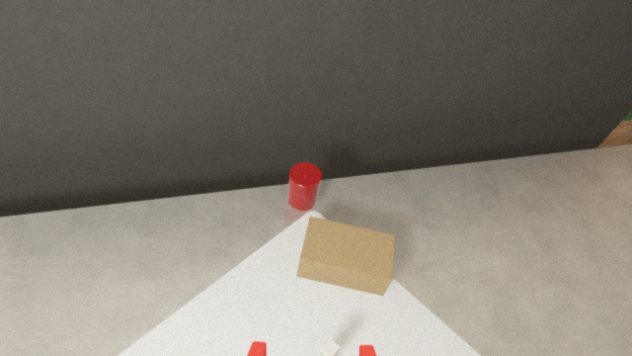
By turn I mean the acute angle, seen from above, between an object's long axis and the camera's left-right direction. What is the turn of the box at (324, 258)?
around 11 deg
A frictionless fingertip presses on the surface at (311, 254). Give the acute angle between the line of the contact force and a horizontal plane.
around 90 deg
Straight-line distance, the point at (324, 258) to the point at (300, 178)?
around 6 inches
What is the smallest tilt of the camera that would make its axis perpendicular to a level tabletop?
around 41 deg
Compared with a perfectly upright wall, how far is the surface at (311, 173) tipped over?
around 90 deg
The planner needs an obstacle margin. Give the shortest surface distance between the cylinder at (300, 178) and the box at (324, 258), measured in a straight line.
around 2 inches
